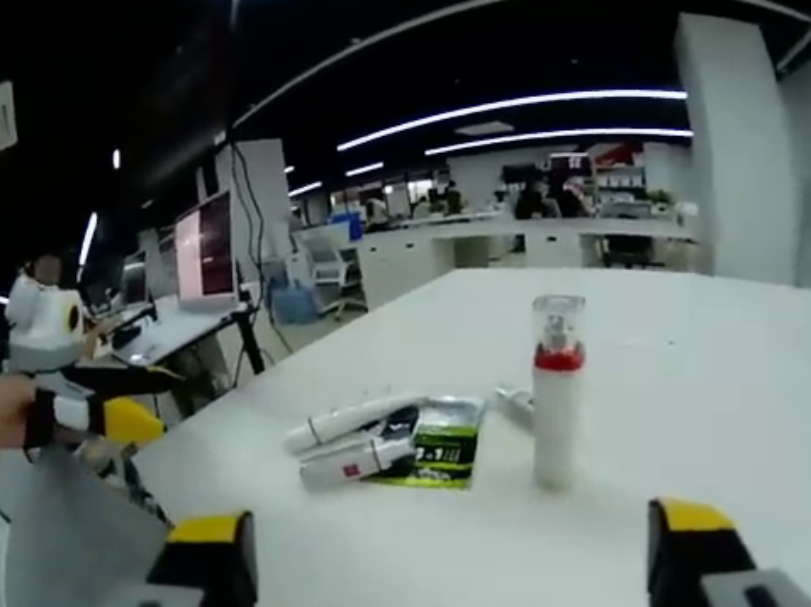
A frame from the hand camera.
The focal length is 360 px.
The width across the white bottle seen at (560,353) works out to 1.4 in.
The white bottle seen at (560,353) appears at a camera distance of 10.0 in.
